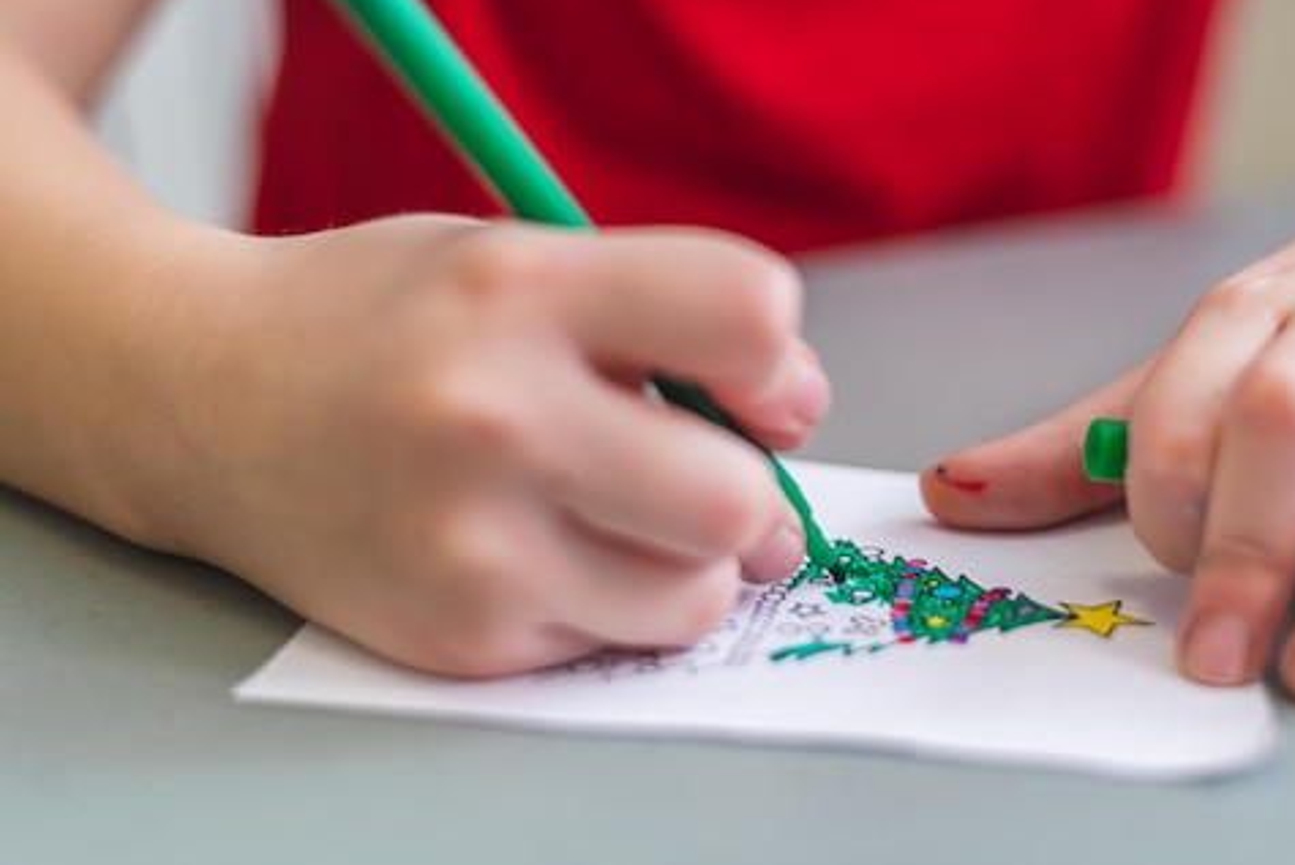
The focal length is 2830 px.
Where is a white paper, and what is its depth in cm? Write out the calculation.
Location: (868, 667)
Edge pixels: (238, 691), (1260, 691)
Size in the image = 1260 - 238 = 1022 px
Actual size ≈ 14.0 cm
Distance = focal length · actual size / size in the image = 2830 · 14.0 / 1022 = 38.8 cm
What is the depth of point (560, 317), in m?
0.364
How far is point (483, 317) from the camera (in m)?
0.366
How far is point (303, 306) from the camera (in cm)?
38.9
